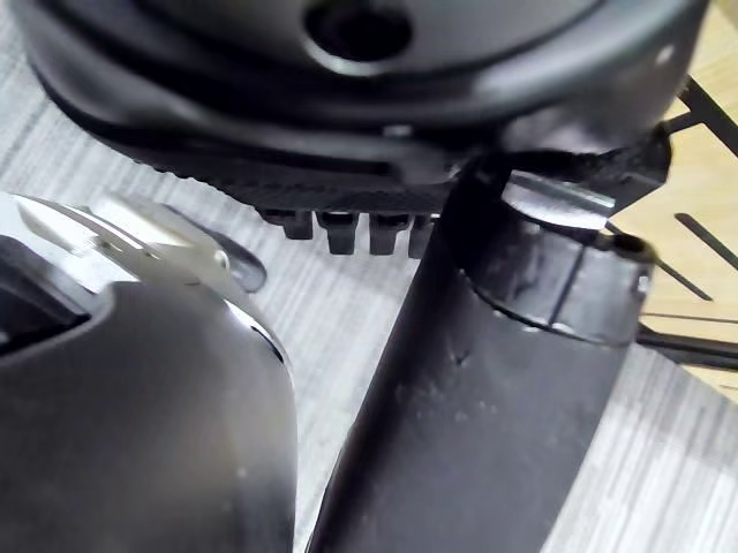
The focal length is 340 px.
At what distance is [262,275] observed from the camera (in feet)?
1.926

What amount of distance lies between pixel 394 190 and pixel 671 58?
0.043 m

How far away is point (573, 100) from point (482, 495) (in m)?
0.057

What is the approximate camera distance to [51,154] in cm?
51.0

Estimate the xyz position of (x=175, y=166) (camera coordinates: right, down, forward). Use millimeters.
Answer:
(-36, -22, 60)

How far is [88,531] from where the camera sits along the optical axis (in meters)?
0.065

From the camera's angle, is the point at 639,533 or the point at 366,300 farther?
the point at 639,533

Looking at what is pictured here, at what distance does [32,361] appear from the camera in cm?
7.4

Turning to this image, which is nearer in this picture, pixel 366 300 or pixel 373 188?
pixel 373 188

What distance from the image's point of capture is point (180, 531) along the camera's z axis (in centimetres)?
7.9

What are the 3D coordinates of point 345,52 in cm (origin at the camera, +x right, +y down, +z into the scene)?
(-0.5, -2.9, 4.2)

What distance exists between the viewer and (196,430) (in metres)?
0.099

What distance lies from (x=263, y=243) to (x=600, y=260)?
0.603 meters

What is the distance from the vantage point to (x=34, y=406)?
0.229ft

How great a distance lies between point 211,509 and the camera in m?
0.088

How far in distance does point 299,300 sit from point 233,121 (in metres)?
0.586
